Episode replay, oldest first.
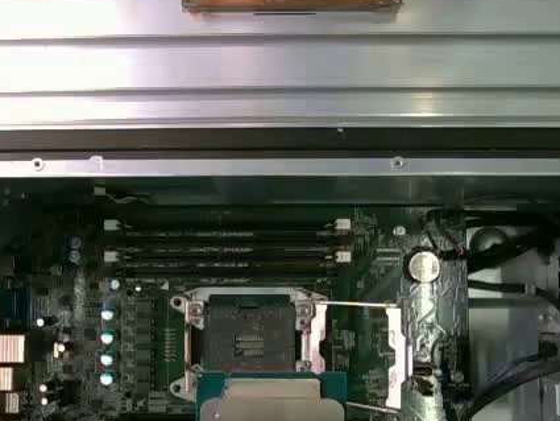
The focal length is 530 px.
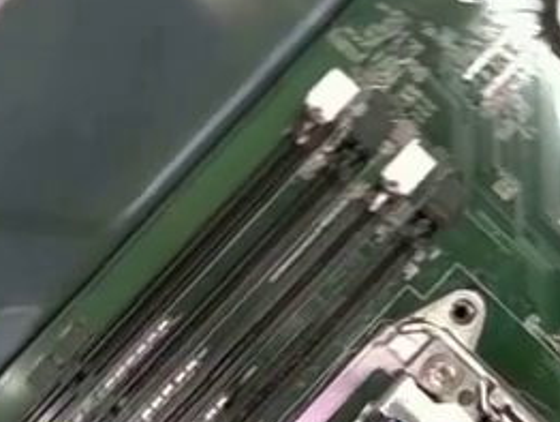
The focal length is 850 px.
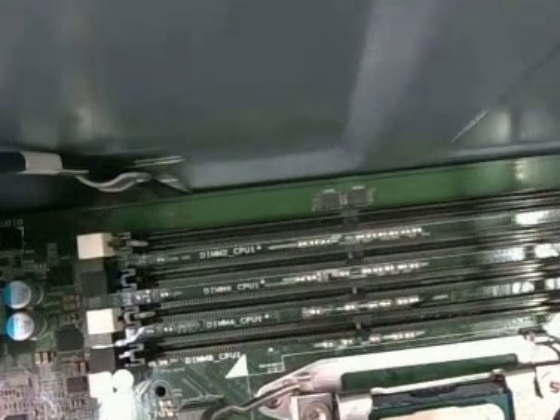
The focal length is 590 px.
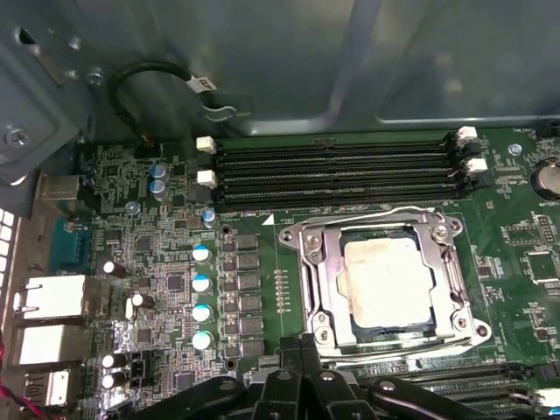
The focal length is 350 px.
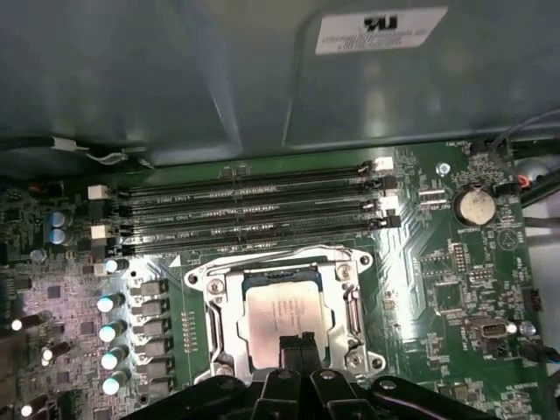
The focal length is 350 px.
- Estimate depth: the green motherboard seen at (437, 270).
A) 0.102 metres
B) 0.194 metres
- B) 0.194 metres
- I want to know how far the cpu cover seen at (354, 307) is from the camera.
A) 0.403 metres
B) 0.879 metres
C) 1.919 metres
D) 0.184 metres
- D) 0.184 metres
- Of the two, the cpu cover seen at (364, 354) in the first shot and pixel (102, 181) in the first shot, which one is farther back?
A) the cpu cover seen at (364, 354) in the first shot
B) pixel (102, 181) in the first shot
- A) the cpu cover seen at (364, 354) in the first shot
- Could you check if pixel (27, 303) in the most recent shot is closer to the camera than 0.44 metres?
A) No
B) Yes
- B) Yes
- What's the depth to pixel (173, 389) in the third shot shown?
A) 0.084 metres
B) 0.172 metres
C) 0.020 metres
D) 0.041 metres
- B) 0.172 metres
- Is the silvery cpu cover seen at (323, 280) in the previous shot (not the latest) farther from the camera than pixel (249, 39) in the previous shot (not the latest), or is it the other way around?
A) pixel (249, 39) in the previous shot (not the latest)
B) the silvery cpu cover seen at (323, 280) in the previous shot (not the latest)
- B) the silvery cpu cover seen at (323, 280) in the previous shot (not the latest)
